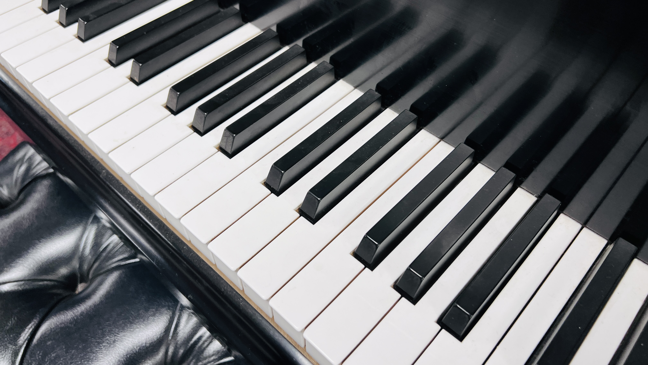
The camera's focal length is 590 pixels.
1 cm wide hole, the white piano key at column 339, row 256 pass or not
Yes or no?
No.
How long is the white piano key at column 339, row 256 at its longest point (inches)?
5.0 in.
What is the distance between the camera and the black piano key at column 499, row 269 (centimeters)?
30.6 cm.
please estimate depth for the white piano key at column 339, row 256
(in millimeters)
316 mm.
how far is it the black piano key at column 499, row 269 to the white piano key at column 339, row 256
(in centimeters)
8.3 cm.
